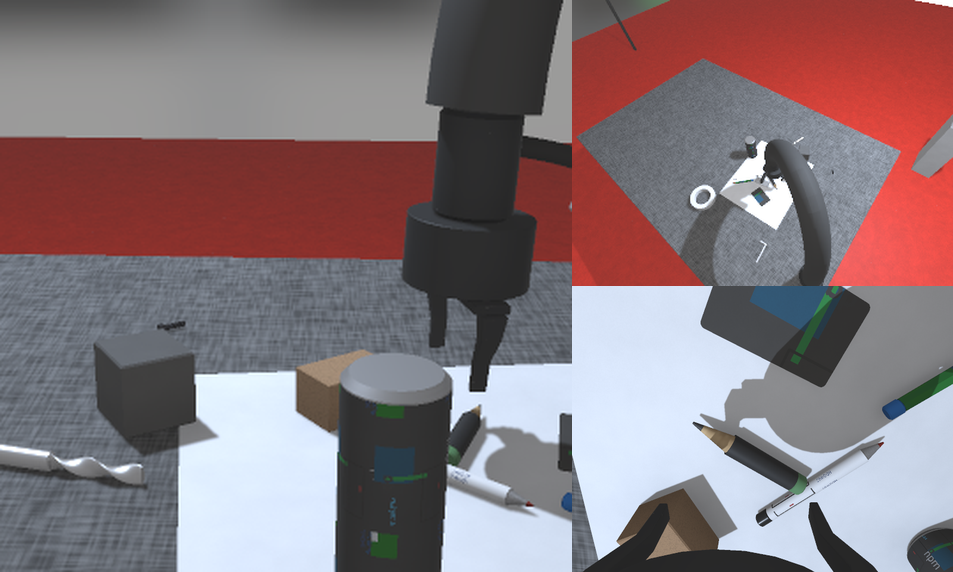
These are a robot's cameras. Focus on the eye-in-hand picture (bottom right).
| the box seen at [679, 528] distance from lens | 6 inches |
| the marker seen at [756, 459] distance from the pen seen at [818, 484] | 2 inches |
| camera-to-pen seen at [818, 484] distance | 7 inches |
